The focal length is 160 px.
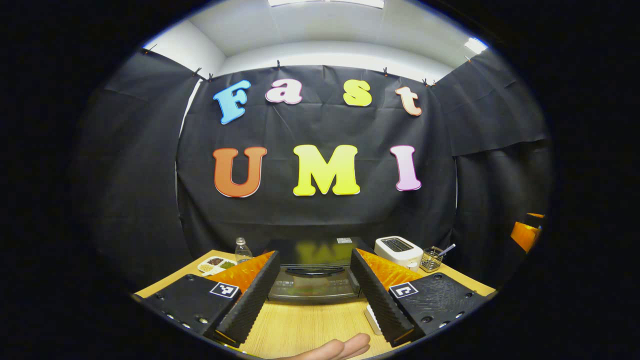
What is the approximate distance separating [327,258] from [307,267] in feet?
0.226

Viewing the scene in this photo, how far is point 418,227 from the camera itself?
0.750 meters

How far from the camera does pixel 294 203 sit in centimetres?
77.8

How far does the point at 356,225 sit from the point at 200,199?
2.819 feet

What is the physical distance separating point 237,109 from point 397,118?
37.73 inches

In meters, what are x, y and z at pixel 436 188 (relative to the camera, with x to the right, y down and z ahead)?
(0.693, 0.036, 0.749)

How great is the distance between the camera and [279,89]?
2.666ft

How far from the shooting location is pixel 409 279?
7.5 cm

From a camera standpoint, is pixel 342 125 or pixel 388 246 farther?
pixel 342 125

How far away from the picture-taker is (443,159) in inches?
29.22

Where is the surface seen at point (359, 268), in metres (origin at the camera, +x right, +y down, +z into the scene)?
(0.035, 0.081, 0.113)

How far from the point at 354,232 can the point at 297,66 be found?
1262 mm

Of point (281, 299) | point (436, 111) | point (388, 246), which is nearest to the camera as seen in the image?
point (281, 299)

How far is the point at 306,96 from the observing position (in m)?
0.829

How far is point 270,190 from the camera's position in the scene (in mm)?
772

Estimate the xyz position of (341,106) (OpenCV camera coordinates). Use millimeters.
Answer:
(140, -513, 830)

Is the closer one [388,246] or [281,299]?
[281,299]

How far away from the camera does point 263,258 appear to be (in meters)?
0.120

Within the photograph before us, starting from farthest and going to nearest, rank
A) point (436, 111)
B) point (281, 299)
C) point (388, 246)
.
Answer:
point (436, 111), point (388, 246), point (281, 299)

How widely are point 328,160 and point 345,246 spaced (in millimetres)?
501

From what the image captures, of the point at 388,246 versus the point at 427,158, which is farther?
the point at 427,158

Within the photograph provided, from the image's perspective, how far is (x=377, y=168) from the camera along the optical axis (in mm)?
789

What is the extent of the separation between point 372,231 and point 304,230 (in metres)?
0.350
